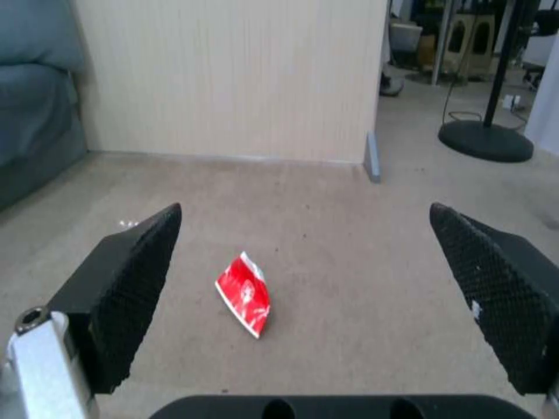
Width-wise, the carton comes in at 86 millimetres.
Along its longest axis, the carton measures 129 millimetres.
